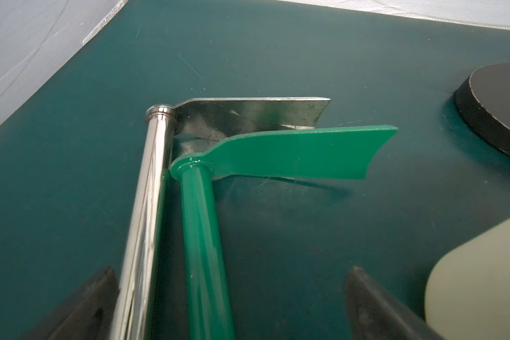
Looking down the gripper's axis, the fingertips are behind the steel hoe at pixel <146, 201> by 5 cm.
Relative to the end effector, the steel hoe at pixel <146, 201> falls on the left.
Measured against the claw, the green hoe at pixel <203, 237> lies left.
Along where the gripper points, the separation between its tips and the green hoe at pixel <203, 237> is 4 cm.
